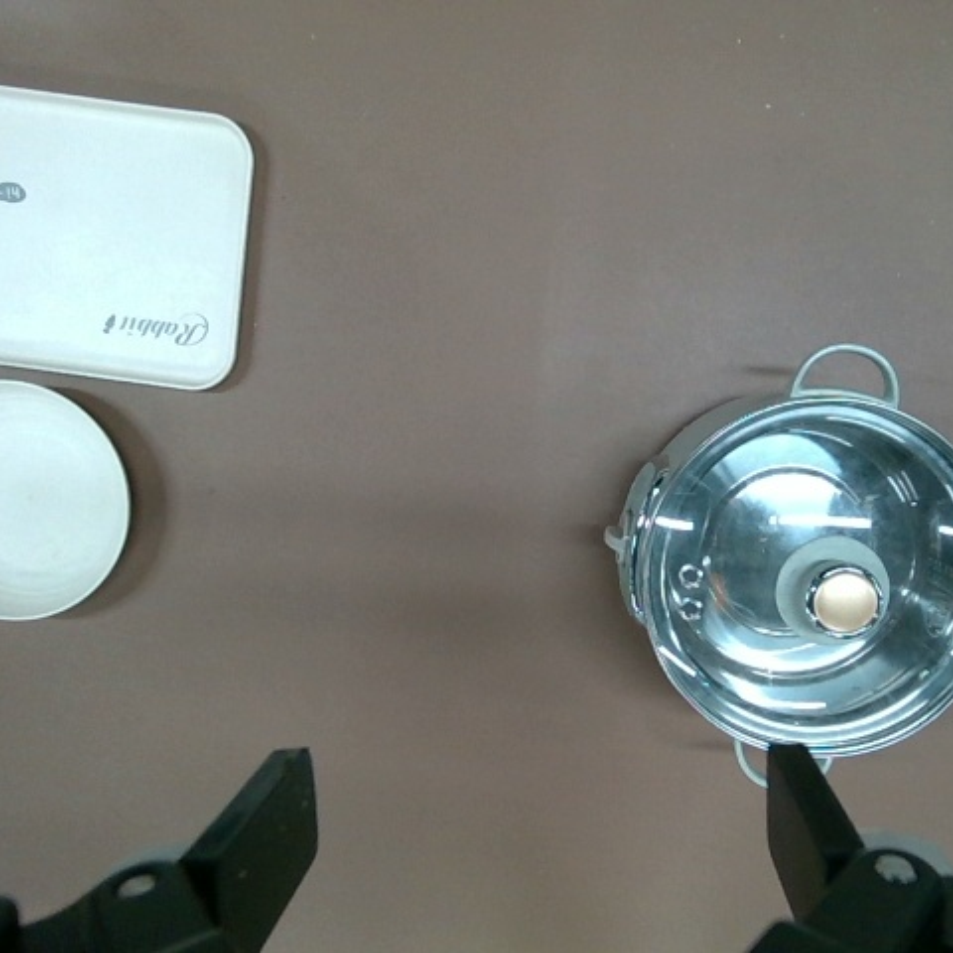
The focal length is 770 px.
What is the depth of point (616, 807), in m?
0.659
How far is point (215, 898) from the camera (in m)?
0.112
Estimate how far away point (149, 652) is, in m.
0.659
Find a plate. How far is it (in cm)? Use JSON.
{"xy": [38, 471], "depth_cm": 64.1}
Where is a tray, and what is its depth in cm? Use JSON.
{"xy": [100, 213], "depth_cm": 62.3}
